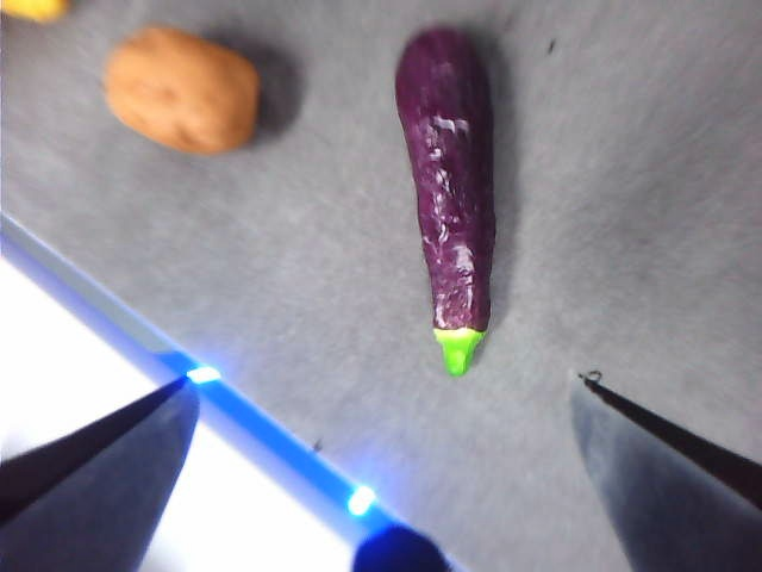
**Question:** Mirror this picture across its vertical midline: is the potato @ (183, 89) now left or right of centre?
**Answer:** Right.

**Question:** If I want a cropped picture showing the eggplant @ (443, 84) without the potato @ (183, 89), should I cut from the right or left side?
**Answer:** Left.

